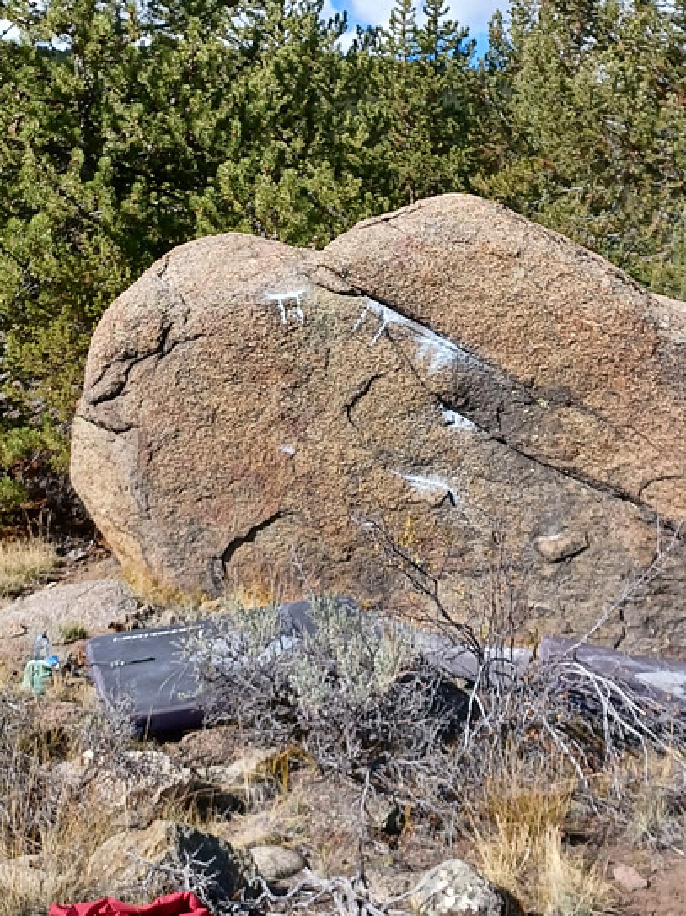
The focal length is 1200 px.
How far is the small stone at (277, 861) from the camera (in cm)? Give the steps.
Opposite edges: (252, 864), (306, 864)
Actual size ~ 18.4 cm
Apparent size = 306 - 252 = 54 px
Distance from the camera = focal length * actual size / apparent size = 1200 * 18.4 / 54 = 408.9 cm
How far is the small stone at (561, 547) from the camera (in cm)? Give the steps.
Opposite edges: (535, 550), (588, 540)
Actual size ~ 27.7 cm
Apparent size = sqrt((588 - 535)**2 + (550 - 540)**2) = 54 px
Distance from the camera = focal length * actual size / apparent size = 1200 * 27.7 / 54 = 615.6 cm
